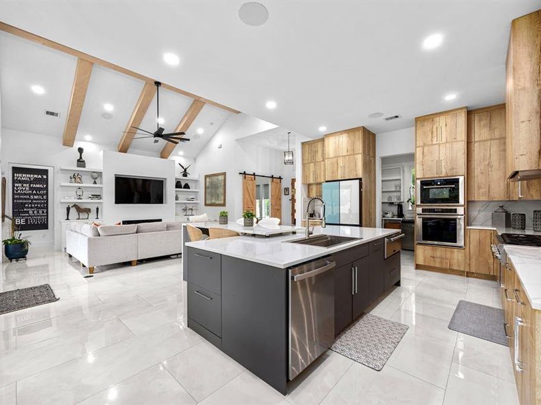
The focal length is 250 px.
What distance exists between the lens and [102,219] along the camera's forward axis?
774 centimetres

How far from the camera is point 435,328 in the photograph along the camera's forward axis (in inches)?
95.6

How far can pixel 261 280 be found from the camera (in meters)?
1.73

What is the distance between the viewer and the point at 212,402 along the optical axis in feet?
5.10

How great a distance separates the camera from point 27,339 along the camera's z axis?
2.32 m

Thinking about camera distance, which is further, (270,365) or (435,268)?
(435,268)

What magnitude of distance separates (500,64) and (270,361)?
159 inches

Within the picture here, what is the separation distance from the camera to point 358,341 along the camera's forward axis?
222cm

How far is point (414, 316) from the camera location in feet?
8.83

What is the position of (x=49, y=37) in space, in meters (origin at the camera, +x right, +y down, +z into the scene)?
(-2.29, -1.72, 2.66)

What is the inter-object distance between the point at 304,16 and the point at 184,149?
8.28 meters

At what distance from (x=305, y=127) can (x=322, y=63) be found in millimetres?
2521

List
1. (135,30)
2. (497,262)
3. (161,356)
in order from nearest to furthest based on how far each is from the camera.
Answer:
(161,356)
(135,30)
(497,262)

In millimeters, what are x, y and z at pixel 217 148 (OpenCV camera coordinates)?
(-1945, -2014, 9325)

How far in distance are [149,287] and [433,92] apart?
505 centimetres

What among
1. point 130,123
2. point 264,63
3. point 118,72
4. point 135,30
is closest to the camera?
point 135,30

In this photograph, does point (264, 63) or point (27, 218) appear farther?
point (27, 218)

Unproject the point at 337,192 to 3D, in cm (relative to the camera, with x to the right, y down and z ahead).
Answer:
(151, -24, 559)

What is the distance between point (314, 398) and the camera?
5.20ft

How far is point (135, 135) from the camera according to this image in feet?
26.7

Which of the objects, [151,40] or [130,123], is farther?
[130,123]

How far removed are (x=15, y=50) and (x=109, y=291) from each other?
525cm

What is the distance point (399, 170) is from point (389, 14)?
4.76m
